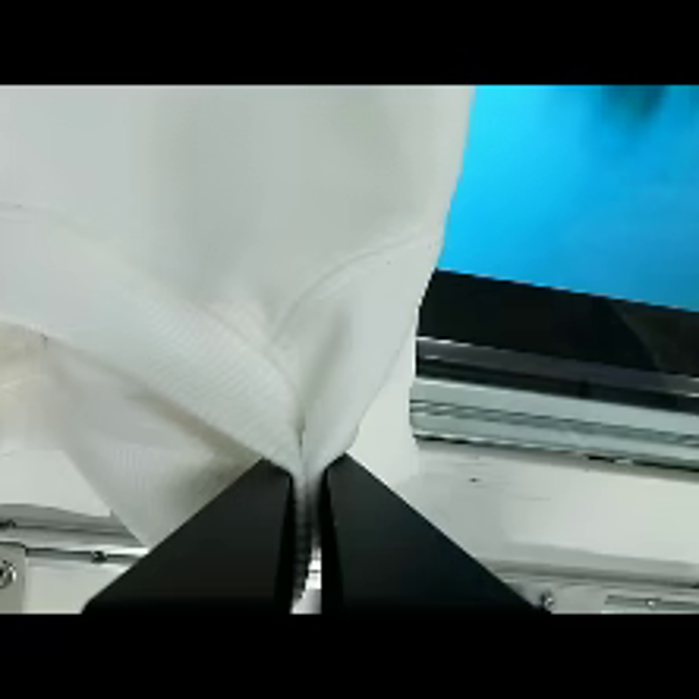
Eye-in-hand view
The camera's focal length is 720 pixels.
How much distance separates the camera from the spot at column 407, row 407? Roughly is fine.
Roughly 443 mm.
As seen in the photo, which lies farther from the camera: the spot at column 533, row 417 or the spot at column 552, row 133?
The spot at column 533, row 417.
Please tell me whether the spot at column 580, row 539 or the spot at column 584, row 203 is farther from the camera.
The spot at column 580, row 539.
